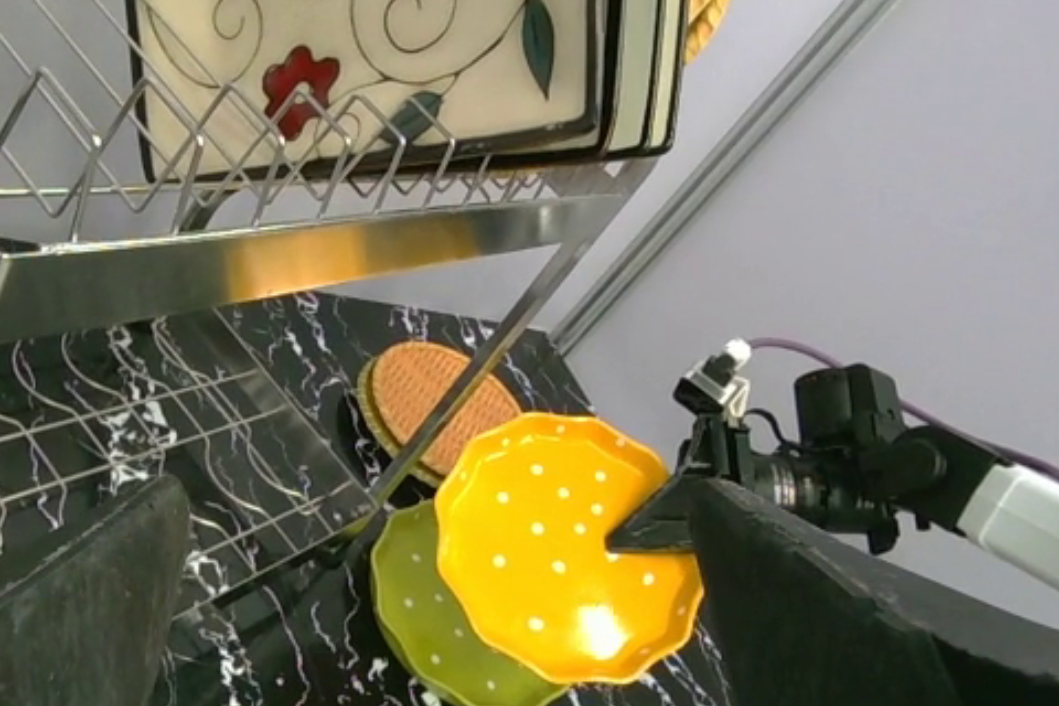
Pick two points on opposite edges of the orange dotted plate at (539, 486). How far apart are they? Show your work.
Physical size ~ 18.9 cm
Edges: (520, 418), (604, 681)
Size in pixels = sqrt((604 - 520)**2 + (681 - 418)**2) = 276 px
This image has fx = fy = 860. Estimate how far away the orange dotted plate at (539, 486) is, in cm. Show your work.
Depth = focal length * physical size / size in pixels = 860 * 18.9 / 276 = 58.9 cm
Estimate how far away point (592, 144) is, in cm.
32.4
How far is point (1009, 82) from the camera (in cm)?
79.0
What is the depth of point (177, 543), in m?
0.14
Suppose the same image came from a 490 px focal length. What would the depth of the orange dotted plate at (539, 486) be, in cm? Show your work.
Depth = focal length * physical size / size in pixels = 490 * 18.9 / 276 = 33.6 cm
